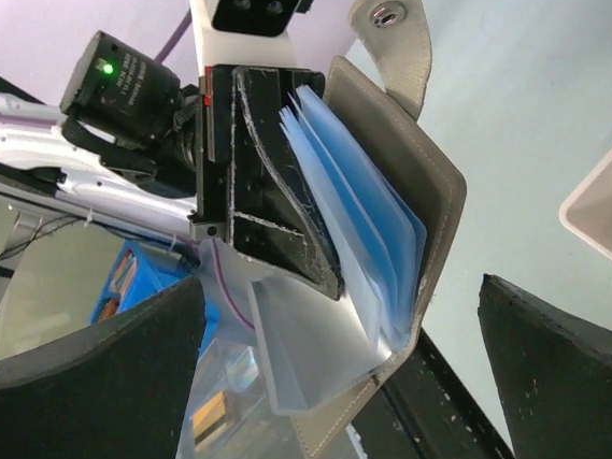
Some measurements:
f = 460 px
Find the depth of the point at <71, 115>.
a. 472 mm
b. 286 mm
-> b.
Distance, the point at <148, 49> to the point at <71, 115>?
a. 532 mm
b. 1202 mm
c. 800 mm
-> a.
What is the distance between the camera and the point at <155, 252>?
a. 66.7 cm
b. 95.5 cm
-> b.
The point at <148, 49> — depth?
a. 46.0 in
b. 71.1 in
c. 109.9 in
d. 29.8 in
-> d.
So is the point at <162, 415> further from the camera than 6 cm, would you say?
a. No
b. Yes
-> b.
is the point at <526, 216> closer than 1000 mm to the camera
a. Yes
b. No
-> a.
